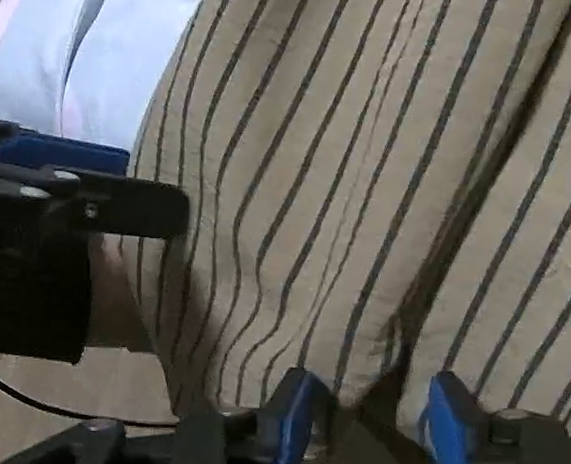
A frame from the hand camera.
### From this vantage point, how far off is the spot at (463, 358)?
15.4 cm

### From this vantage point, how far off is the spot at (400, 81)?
16.4 cm

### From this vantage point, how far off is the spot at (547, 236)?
14.4 cm

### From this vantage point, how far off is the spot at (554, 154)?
14.6 cm

